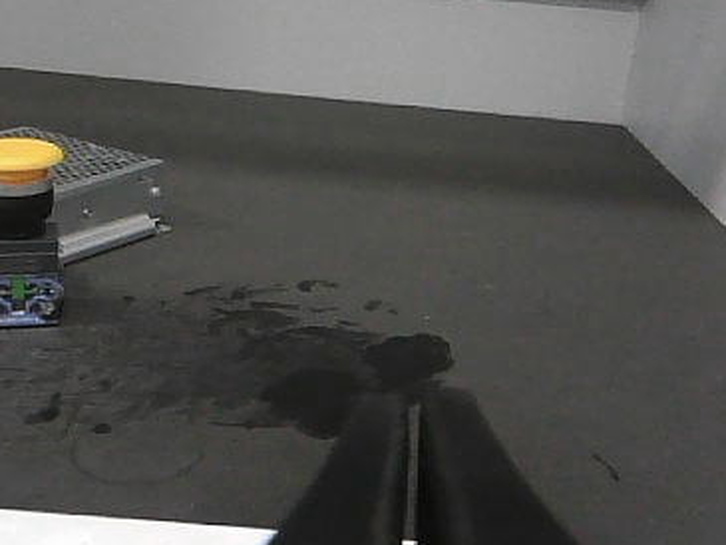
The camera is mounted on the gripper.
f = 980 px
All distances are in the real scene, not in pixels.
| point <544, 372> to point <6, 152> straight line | 24.7 cm |
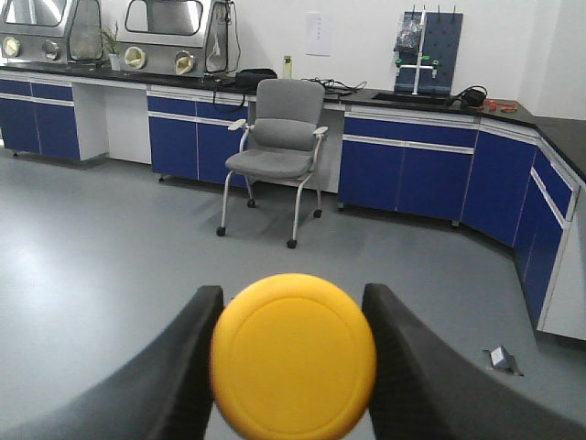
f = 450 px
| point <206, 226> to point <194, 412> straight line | 273.0 cm |
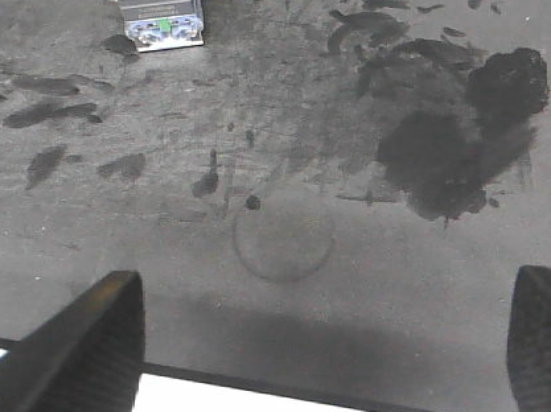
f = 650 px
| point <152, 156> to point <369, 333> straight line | 12.7 cm |
